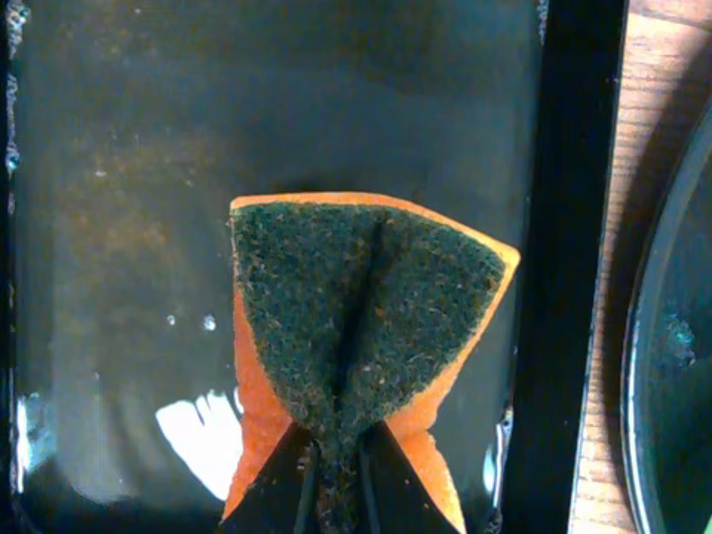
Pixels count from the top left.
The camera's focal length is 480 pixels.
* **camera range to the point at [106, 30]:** 15.2 cm
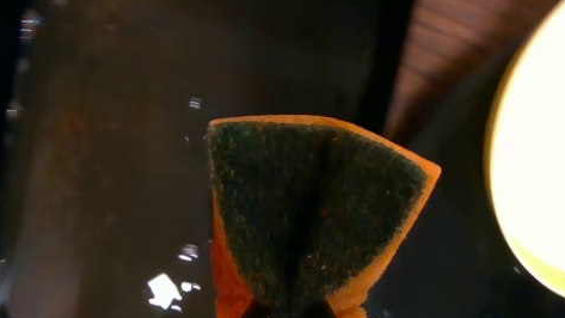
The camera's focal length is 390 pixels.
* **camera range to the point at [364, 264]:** 8.0 cm
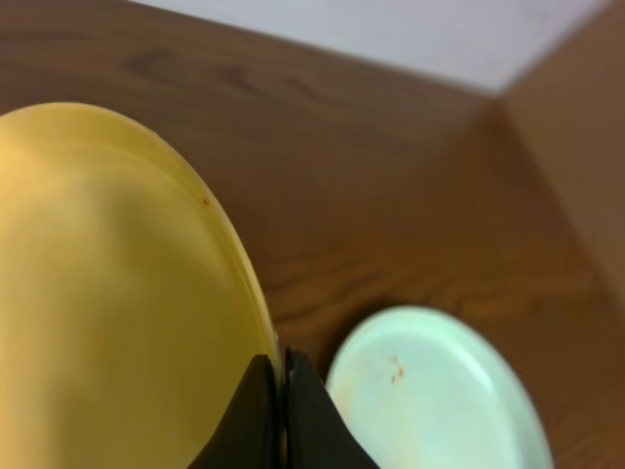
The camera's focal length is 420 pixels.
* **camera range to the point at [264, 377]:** 8.0 cm
